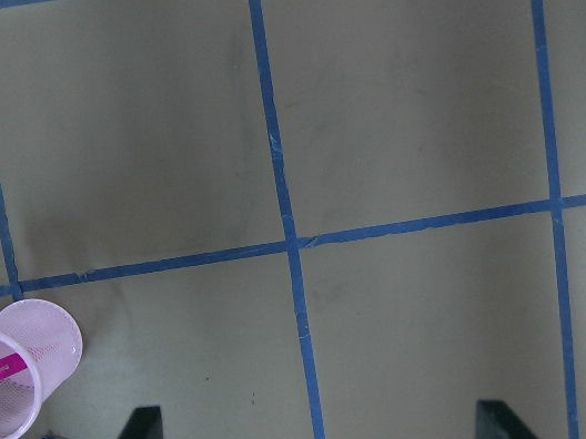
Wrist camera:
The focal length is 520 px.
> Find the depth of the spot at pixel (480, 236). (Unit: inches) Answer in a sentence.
From the lens, the spot at pixel (480, 236) is about 18.3 inches away.
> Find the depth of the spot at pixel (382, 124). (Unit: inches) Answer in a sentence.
From the lens, the spot at pixel (382, 124) is about 17.8 inches away.
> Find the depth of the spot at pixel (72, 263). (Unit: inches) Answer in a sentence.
From the lens, the spot at pixel (72, 263) is about 17.6 inches away.
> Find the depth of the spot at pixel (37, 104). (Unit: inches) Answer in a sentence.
From the lens, the spot at pixel (37, 104) is about 17.1 inches away.
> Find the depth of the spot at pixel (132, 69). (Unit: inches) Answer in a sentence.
From the lens, the spot at pixel (132, 69) is about 17.1 inches away.
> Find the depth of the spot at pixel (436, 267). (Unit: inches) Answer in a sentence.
From the lens, the spot at pixel (436, 267) is about 18.4 inches away.
